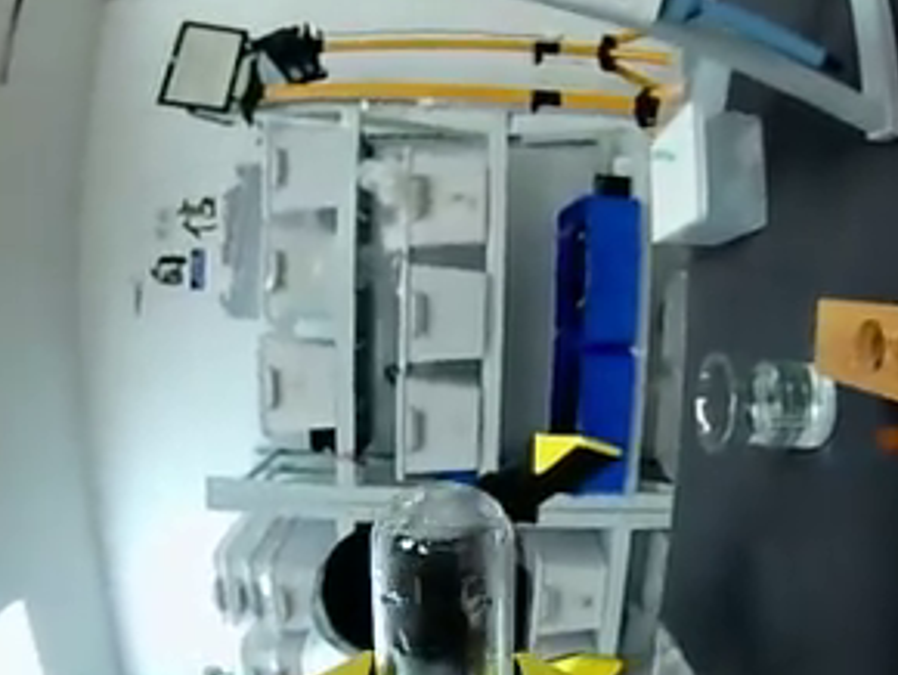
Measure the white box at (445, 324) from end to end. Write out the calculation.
Physical size ≈ 25.3 cm
Endpoints: (445, 267), (445, 360)
Size in the image = 360 - 267 = 93 px
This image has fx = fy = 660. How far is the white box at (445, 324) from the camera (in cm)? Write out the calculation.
Distance = focal length * physical size / size in the image = 660 * 25.3 / 93 = 179.5 cm
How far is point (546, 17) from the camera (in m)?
2.095
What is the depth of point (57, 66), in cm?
195.5
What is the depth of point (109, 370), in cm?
245.1
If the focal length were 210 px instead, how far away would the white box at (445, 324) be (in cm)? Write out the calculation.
Distance = focal length * physical size / size in the image = 210 * 25.3 / 93 = 57.1 cm
